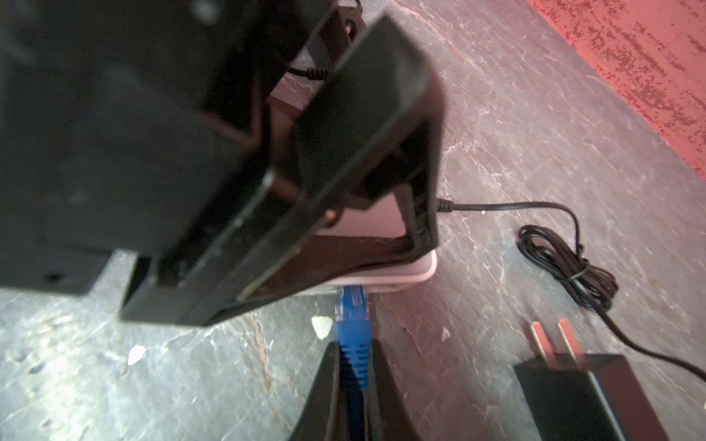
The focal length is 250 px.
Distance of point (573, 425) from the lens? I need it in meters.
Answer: 0.099 m.
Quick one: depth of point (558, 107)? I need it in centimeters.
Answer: 25.8 cm.
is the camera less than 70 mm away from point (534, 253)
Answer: No.
